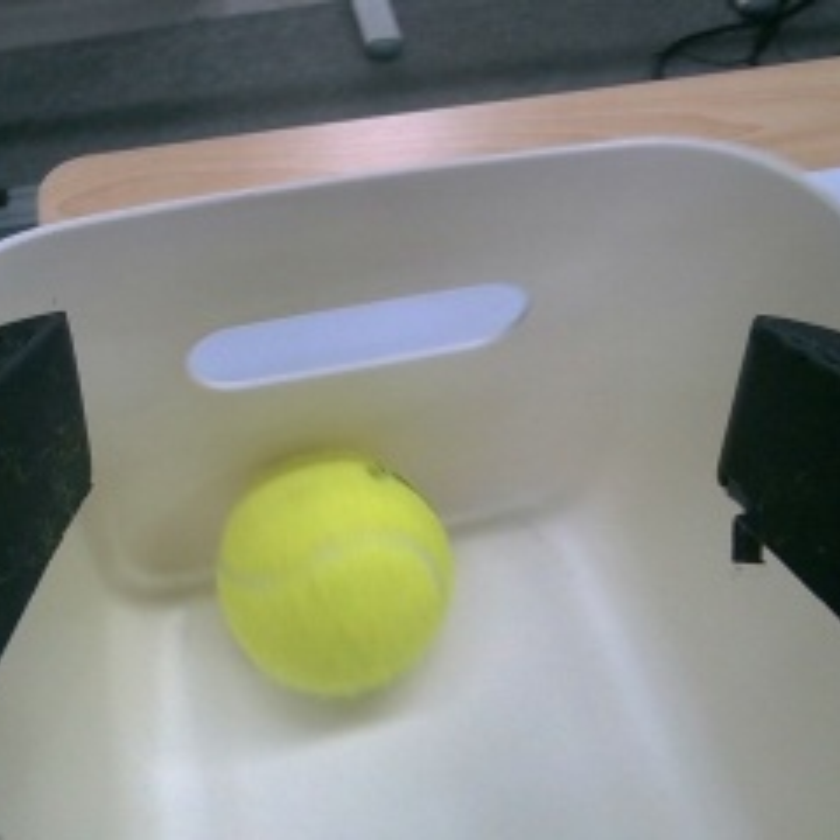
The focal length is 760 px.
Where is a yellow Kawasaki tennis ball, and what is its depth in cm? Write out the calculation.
Location: (334, 565)
Endpoints: (334, 456), (334, 694)
Size in pixels = 694 - 456 = 238 px
Real size ≈ 6.6 cm
Distance from the camera = focal length × real size / size in pixels = 760 × 6.6 / 238 = 21.1 cm
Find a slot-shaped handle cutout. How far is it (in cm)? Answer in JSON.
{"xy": [397, 330], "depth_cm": 28.8}
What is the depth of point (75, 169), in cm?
38.3
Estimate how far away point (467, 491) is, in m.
0.253
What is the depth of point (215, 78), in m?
1.414
